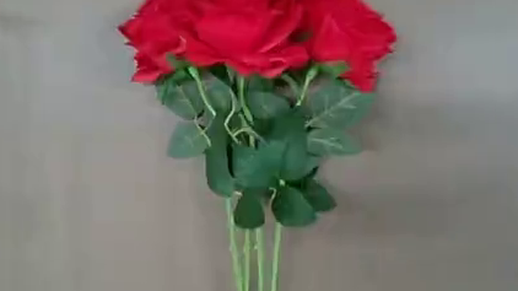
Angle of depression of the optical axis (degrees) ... 84 degrees
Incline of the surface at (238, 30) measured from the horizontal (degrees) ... 15 degrees
